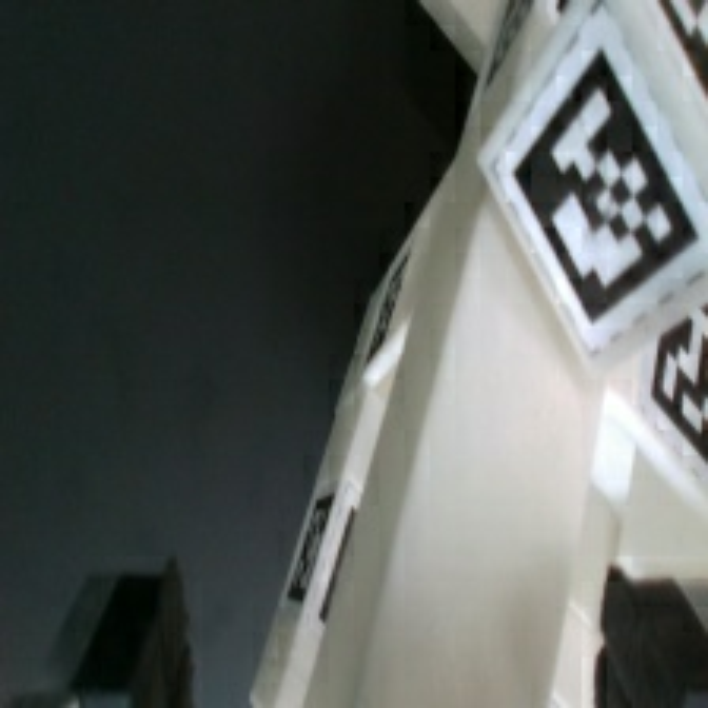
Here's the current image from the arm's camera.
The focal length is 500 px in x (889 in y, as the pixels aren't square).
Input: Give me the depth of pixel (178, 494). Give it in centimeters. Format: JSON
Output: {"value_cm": 20}
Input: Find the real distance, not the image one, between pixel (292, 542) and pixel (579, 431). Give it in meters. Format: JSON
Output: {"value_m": 0.13}
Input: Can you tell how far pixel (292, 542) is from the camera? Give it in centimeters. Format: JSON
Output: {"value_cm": 21}
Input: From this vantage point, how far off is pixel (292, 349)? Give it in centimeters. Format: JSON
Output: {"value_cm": 20}
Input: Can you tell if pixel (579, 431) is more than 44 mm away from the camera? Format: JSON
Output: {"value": true}
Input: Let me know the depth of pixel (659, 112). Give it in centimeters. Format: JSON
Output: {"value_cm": 8}
